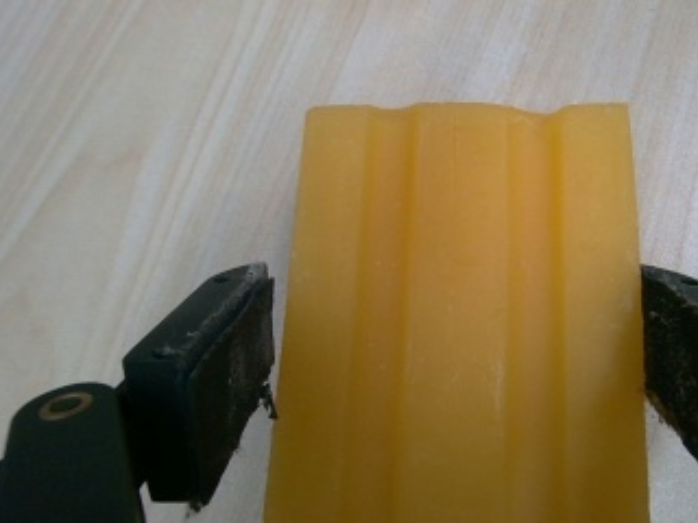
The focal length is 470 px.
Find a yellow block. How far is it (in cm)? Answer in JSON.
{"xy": [461, 384], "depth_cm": 8.9}
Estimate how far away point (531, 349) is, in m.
0.09
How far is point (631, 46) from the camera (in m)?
0.13
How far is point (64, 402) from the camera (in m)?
0.06
